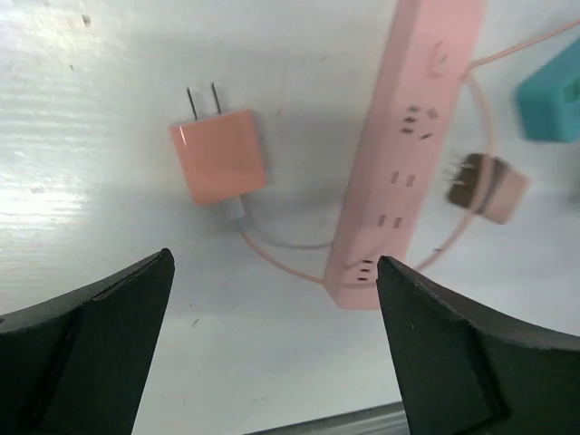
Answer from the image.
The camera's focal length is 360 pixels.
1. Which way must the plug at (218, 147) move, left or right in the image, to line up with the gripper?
Right.
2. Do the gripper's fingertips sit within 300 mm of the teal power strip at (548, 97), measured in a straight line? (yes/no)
Yes.
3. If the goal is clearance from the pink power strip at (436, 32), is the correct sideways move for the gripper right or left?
Left.
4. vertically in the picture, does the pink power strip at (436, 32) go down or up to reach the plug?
Down.
